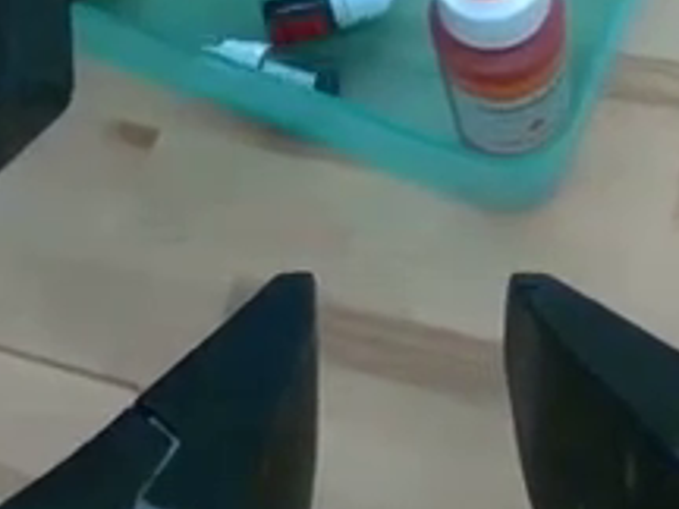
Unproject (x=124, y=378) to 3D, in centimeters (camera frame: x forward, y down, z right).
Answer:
(33.1, 3.9, -6.9)

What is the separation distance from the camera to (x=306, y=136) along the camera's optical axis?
13.40 inches

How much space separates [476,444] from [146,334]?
0.111m

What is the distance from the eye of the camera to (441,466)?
0.301 meters

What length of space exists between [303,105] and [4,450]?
0.148 metres

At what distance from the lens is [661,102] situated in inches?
12.49

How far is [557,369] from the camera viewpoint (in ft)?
0.313

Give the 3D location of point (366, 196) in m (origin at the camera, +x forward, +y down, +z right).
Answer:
(0.330, -0.019, 0.009)

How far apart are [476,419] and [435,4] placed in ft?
0.409

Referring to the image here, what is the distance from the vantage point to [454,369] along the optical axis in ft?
1.012

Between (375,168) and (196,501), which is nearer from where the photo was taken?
(196,501)

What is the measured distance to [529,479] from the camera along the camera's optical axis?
0.108 meters

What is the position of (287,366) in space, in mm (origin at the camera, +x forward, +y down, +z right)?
(84, 9, -4)

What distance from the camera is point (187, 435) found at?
0.072 m

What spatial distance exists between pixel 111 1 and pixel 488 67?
180mm

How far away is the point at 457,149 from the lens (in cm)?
32.6

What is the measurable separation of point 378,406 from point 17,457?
118 millimetres

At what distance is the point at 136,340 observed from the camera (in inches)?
13.13
